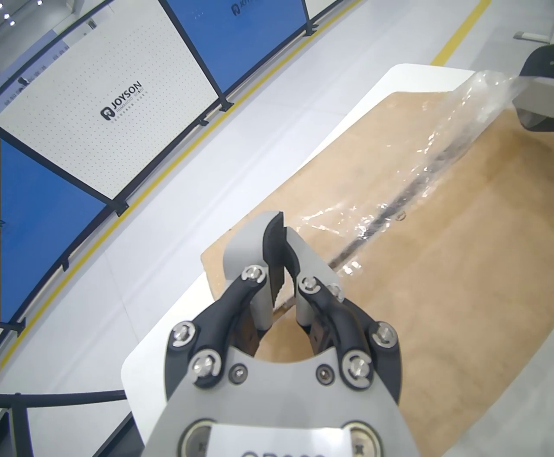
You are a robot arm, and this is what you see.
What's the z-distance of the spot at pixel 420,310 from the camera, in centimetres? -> 13 cm
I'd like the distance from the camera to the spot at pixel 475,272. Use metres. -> 0.13 m
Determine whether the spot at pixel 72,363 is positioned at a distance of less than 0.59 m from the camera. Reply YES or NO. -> NO
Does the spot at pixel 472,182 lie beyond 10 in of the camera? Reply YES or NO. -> NO
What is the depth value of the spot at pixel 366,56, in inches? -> 68 in
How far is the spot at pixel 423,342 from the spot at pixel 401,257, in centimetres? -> 6 cm
